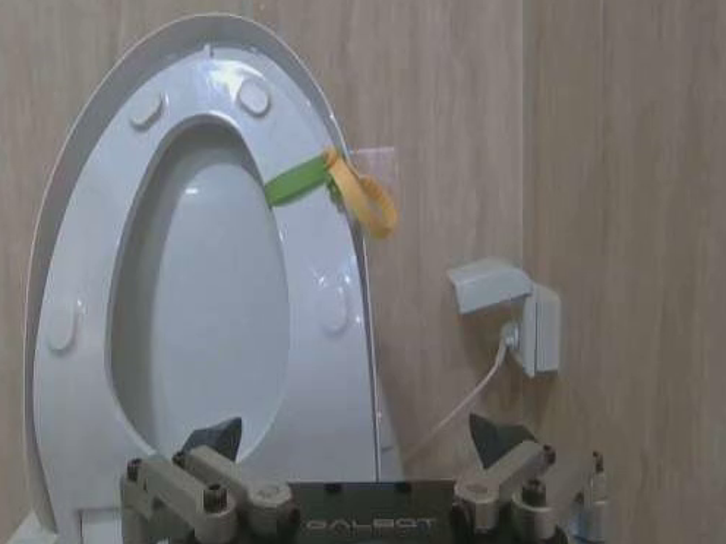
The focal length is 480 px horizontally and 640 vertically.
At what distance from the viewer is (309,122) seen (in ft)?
1.770

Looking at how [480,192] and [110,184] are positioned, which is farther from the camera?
[480,192]

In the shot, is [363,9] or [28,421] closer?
[28,421]

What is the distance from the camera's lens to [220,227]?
552mm

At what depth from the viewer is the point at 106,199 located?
0.521 meters

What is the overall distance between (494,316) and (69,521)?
0.652 meters

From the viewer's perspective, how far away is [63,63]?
79.5 cm

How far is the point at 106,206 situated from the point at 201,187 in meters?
0.106

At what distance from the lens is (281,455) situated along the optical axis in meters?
0.462

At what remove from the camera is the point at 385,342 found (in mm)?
829

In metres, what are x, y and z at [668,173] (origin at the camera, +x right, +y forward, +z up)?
(0.330, 0.527, 0.080)

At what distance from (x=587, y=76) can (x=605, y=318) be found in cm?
25.8

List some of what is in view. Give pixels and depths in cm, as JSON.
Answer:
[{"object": "raised lid", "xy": [196, 293], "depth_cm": 54.4}]

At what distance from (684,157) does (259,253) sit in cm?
46.0

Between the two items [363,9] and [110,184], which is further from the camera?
[363,9]

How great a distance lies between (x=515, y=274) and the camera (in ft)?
2.397

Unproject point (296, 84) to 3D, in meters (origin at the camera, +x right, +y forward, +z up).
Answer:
(-0.080, 0.565, 0.168)

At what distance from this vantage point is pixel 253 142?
0.536m
